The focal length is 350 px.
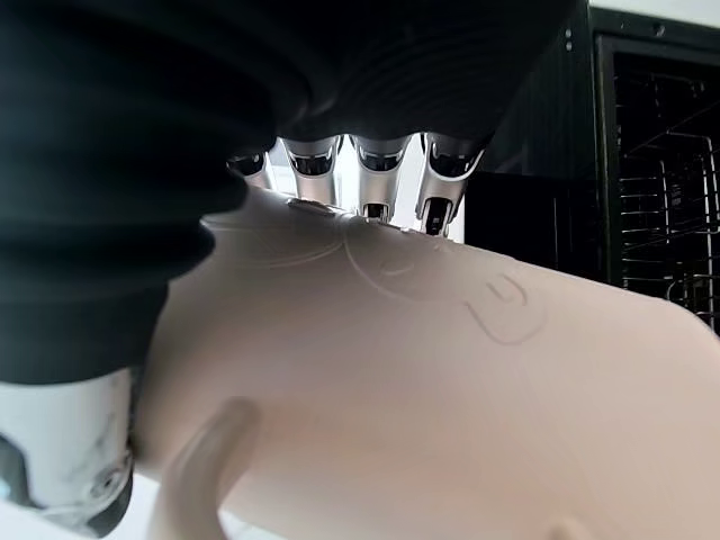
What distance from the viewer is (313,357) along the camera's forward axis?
0.077 m

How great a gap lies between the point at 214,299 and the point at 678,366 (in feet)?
0.342

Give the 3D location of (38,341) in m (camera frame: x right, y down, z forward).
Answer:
(-0.045, 0.008, 0.052)

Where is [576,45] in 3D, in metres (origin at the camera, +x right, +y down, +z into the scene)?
(0.162, -0.170, 0.245)

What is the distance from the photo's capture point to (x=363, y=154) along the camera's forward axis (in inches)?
4.96

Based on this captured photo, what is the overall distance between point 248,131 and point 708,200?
0.430m

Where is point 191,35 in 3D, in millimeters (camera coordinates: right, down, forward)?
(-18, -30, 42)

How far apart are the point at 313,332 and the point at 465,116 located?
57 millimetres

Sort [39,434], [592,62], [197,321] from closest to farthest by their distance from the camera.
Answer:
[39,434] < [197,321] < [592,62]

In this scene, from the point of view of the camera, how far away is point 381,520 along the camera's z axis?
0.067 meters

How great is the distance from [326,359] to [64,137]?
0.057 m

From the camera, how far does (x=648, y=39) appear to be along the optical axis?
10.09 inches

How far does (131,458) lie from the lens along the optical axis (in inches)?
2.92

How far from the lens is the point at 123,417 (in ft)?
0.224

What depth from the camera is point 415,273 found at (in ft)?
0.285

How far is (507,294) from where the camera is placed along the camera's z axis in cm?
8.5

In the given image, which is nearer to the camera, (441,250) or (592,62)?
(441,250)

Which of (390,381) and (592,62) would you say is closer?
(390,381)

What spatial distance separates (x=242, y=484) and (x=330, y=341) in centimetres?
3.2

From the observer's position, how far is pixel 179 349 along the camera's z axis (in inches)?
3.09

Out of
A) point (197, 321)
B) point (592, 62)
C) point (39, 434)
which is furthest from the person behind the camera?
point (592, 62)

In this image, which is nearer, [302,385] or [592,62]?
[302,385]
